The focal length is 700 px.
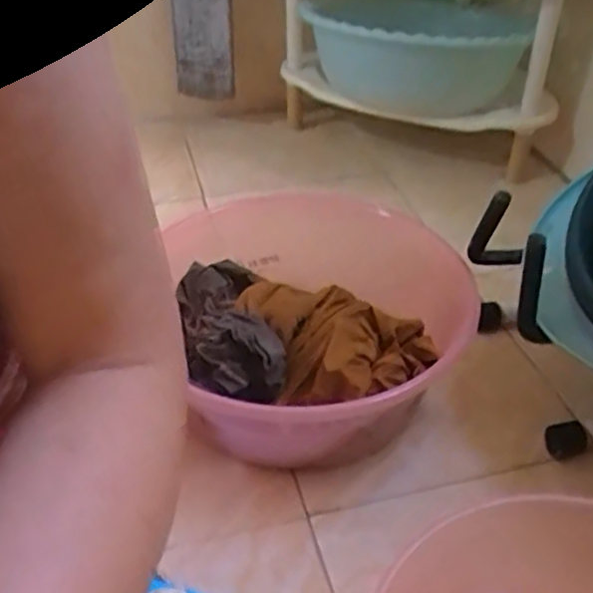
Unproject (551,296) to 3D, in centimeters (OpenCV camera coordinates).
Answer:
(22.9, 0.0, 62.5)

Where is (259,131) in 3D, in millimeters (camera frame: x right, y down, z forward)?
(-65, -294, 1239)

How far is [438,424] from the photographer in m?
0.71

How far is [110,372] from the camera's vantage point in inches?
10.89

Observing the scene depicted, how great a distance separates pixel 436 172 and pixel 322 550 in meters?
0.73

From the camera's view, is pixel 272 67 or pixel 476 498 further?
pixel 272 67

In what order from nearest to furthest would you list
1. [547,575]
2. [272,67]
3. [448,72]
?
[547,575] < [448,72] < [272,67]

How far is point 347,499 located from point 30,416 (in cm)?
42.9

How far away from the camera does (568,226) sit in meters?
0.63

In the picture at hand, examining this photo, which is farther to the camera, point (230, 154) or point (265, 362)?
point (230, 154)

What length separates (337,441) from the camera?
62.8 cm

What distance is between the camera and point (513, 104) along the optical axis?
105.5cm

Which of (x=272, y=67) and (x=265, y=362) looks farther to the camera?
(x=272, y=67)

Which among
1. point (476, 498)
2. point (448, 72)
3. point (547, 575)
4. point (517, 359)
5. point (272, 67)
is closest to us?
point (547, 575)

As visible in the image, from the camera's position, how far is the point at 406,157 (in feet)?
3.90

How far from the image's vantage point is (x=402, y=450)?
688 millimetres

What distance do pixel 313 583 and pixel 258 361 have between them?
0.19 meters

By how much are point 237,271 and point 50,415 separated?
1.715ft

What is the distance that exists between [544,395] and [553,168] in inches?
19.64

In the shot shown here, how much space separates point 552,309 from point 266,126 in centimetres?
75.0

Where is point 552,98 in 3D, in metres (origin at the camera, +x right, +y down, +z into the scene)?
(0.382, -0.295, 1.033)

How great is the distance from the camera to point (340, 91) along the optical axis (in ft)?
3.63

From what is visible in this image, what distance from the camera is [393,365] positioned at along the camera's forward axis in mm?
641
